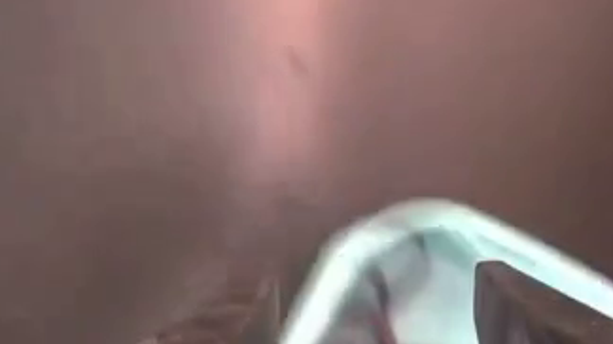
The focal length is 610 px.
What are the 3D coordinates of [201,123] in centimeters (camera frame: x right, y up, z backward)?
(-3.5, 1.6, -20.8)

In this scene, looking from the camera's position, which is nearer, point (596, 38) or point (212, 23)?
point (212, 23)

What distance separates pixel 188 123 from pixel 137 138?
17 mm

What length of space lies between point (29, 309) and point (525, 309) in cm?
17.1

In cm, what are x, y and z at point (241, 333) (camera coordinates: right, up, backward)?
(-0.8, -2.0, -7.7)

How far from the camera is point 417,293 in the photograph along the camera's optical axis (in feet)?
0.72

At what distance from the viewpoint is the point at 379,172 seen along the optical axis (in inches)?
8.56

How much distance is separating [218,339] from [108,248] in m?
0.14

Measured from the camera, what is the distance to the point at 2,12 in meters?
0.20

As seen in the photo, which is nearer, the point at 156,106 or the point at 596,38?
the point at 156,106

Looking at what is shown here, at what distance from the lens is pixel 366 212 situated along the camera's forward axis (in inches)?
8.55

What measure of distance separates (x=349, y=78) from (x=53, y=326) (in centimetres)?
12.9

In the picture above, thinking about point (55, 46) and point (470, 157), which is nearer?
point (55, 46)

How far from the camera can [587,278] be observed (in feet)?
0.74

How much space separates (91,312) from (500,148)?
0.507ft

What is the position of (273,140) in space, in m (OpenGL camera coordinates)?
(-0.011, 0.011, -0.212)

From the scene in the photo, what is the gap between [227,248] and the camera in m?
0.21

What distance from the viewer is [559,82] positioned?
0.23 meters

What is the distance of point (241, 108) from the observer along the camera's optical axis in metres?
0.21

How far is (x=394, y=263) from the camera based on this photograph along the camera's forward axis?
0.719ft

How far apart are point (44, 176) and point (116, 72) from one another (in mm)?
41
